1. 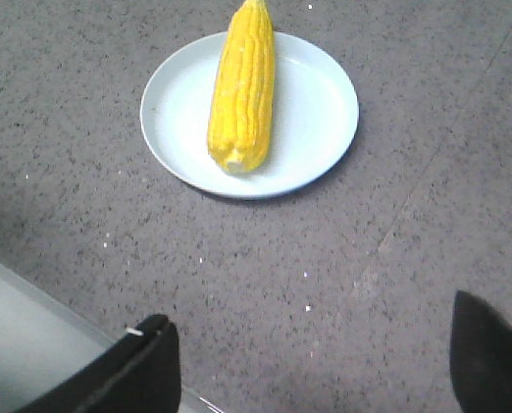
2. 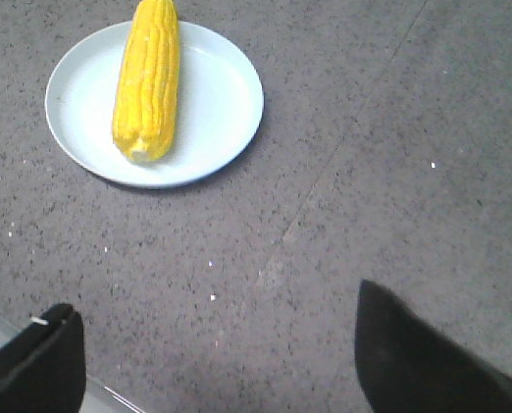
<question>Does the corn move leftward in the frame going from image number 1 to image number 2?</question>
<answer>yes</answer>
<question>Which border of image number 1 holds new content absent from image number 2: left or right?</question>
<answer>left</answer>
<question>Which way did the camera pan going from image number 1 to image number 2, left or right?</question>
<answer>right</answer>
